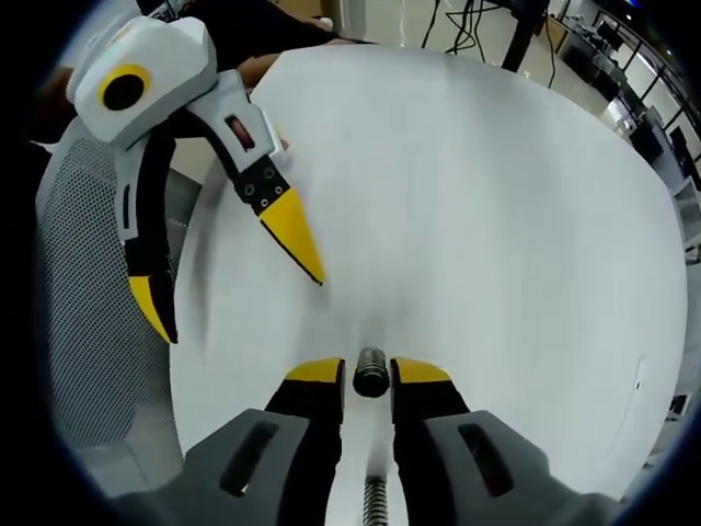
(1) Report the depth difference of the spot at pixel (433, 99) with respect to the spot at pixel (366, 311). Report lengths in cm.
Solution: 4.9 centimeters.
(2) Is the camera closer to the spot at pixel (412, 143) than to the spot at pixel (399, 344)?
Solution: No.
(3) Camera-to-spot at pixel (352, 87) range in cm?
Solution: 20.7 centimeters.
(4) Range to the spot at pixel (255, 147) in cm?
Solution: 10.0 centimeters.
